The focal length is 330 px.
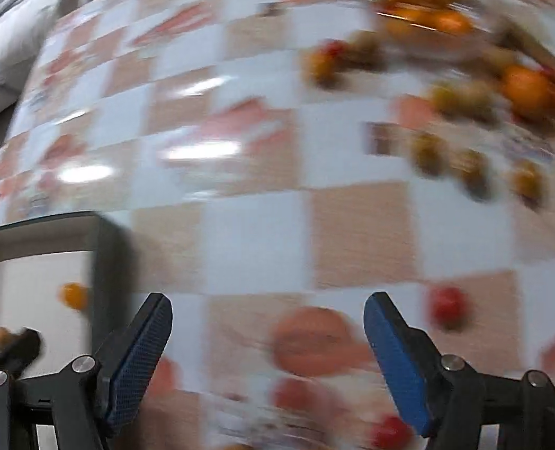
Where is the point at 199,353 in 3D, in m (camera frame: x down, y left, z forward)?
(0.081, 0.048, 0.189)

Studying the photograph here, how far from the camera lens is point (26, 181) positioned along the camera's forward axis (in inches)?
10.95

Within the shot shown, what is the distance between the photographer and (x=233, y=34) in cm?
26.2

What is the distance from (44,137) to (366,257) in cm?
35.4

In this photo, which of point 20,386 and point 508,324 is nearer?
point 20,386

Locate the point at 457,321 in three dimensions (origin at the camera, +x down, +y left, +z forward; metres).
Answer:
(0.056, -0.103, 0.161)

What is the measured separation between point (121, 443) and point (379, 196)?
251 mm

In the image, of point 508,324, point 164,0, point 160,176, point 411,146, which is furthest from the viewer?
point 164,0

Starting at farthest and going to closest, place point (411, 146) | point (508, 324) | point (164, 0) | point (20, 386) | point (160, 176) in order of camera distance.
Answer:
point (164, 0) > point (160, 176) > point (411, 146) > point (508, 324) > point (20, 386)

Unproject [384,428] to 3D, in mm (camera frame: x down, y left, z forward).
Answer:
(106, -56, 139)

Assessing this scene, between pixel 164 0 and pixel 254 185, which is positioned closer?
pixel 254 185

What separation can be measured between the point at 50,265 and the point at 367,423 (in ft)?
0.895

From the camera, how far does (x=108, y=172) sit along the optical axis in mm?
247

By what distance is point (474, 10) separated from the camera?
196 mm

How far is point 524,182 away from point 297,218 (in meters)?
0.148

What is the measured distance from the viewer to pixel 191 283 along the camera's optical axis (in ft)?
0.667

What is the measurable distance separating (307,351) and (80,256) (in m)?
0.189

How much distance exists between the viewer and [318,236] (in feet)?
0.636

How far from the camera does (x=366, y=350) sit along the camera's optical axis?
6.65 inches

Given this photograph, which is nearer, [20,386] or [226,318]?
[20,386]

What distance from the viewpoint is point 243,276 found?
0.197 meters

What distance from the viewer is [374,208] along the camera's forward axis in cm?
19.1

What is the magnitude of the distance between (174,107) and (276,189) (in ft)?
0.396
